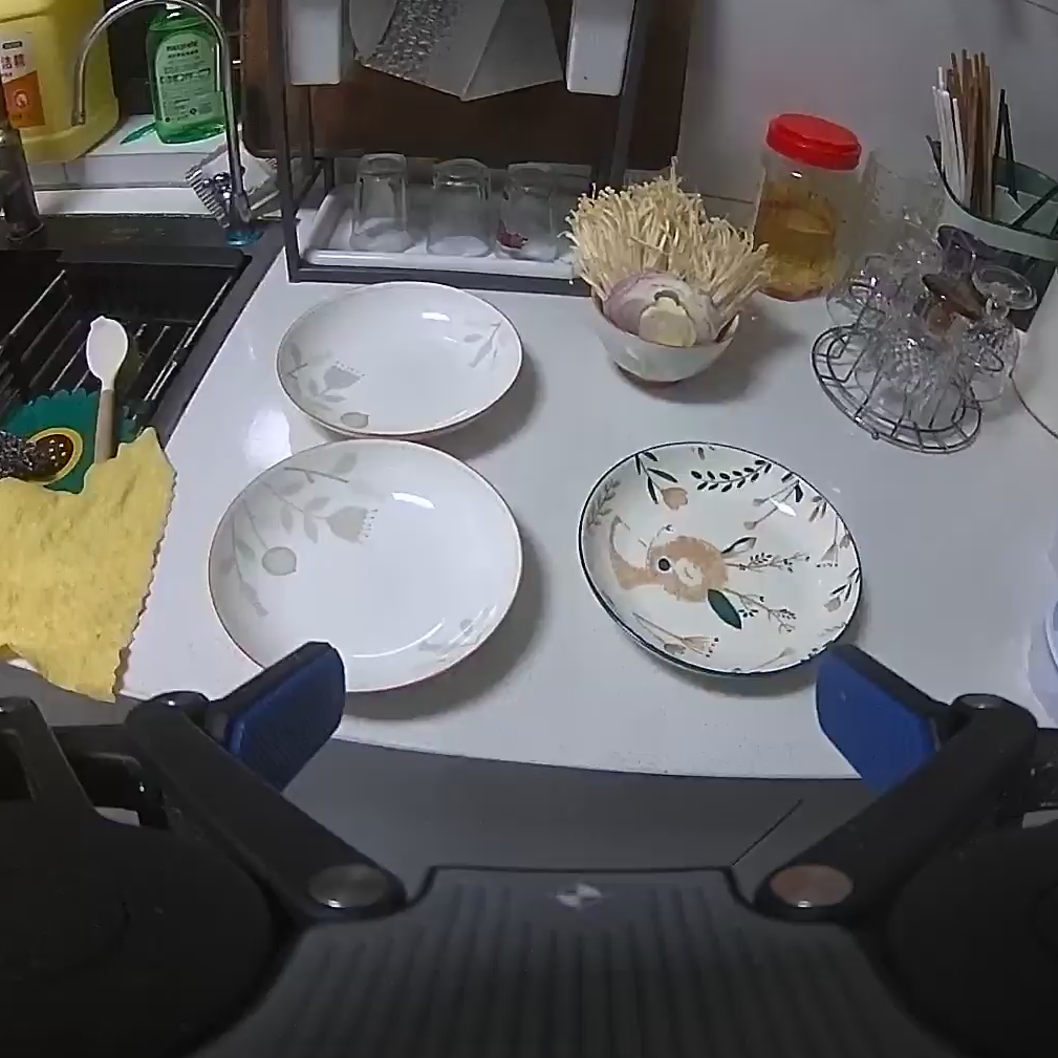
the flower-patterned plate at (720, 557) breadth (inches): 7
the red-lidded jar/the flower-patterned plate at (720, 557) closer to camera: flower-patterned plate
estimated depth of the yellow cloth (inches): 16
